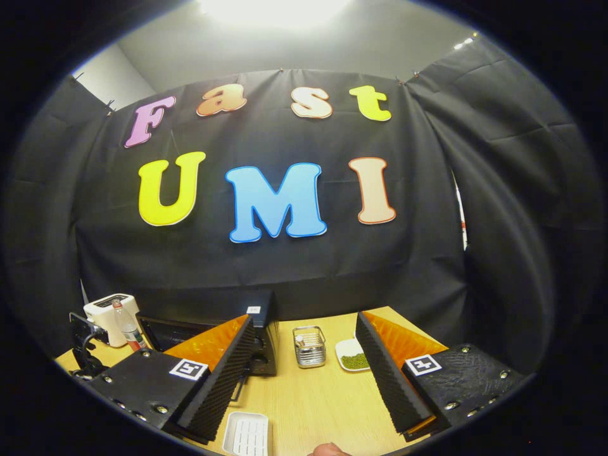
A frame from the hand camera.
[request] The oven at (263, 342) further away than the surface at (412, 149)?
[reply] nope
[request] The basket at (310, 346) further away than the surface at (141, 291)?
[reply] nope
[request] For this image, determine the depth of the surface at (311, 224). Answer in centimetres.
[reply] 69.4 centimeters
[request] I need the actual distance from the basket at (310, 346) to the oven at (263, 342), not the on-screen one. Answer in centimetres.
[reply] 11.6 centimeters
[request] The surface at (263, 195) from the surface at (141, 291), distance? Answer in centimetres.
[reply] 66.6 centimeters
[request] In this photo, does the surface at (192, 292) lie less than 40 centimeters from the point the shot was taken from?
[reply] nope
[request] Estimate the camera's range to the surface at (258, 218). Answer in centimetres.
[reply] 68.0 centimeters
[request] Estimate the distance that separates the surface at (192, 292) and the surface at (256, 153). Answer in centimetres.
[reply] 61.9 centimeters
